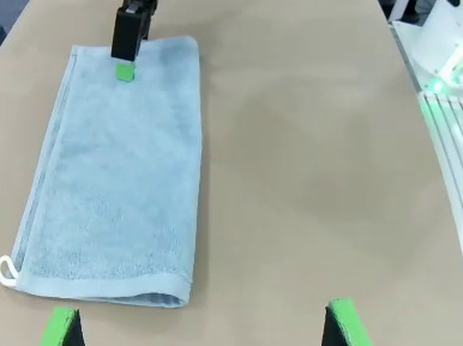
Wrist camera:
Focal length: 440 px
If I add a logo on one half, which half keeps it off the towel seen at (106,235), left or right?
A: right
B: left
A: right
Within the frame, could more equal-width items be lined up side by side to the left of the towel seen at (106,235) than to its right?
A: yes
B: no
B: no
